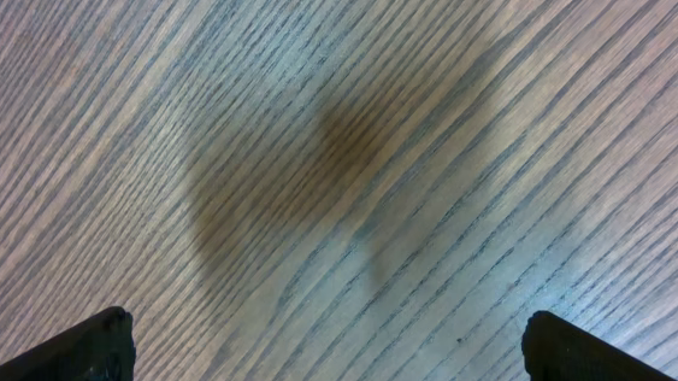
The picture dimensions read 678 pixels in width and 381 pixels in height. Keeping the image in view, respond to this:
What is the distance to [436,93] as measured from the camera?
14.3cm

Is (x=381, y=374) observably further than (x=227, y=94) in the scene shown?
Yes

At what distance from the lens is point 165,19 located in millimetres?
141

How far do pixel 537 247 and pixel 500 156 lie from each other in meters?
0.041

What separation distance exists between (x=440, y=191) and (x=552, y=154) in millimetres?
44

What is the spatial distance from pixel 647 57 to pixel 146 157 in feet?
0.621

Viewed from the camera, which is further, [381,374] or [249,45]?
[381,374]

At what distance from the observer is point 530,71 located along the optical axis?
14.0 cm

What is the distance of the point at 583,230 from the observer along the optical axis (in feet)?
0.502

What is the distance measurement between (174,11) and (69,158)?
0.072 m

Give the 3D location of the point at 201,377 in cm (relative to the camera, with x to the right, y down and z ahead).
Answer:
(-6.2, 8.4, 17.6)

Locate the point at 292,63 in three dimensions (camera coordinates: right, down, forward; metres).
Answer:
(-0.017, -0.047, 0.143)

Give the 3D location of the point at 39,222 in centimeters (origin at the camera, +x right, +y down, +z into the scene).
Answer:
(-12.5, 1.3, 16.1)

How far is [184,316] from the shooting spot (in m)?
0.169

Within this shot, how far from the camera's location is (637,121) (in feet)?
0.468

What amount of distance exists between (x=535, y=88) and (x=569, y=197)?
0.145ft

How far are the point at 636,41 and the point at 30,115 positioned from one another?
0.227 metres

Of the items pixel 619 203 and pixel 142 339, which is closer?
pixel 619 203

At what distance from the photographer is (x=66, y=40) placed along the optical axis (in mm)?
143

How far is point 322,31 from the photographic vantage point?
140mm

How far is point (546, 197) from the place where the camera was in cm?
15.1
